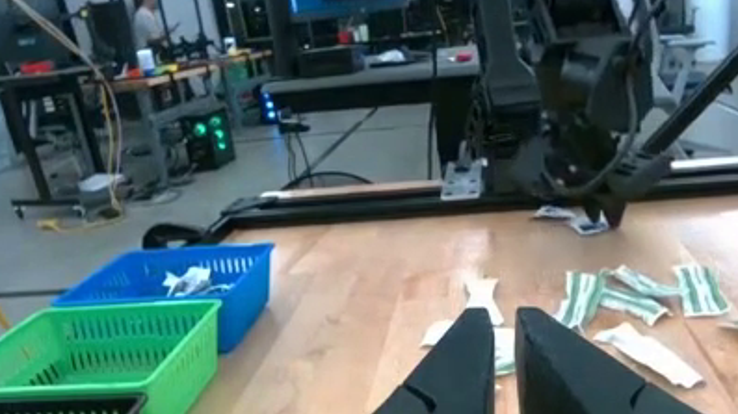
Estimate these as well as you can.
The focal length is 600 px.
Relative to the camera, pixel column 238, row 12 sits at a depth of 13.9 ft.
Looking through the camera, pixel column 569, row 54 is about 1.7 ft away.
The distance between the camera and pixel column 82, row 262 comes out to 9.3 ft.
From the viewpoint of this photo, pixel column 298, row 97 is 4.1 ft away.
Between pixel column 238, row 12 and pixel column 177, row 25, the distance is 1.3 ft.
For pixel column 257, row 292 versus pixel column 177, row 25, closer to the camera is pixel column 257, row 292.
In this image, the depth of pixel column 45, row 8 is roughly 12.5 ft.
